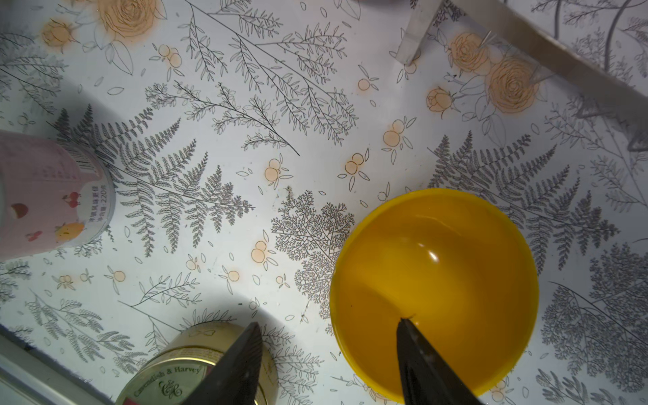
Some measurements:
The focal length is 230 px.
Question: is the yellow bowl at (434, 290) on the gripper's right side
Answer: yep

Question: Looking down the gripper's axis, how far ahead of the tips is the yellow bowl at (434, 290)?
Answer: 61mm along the approach axis.

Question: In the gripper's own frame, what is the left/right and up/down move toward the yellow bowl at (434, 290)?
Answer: Move the gripper 78mm right and 40mm down.

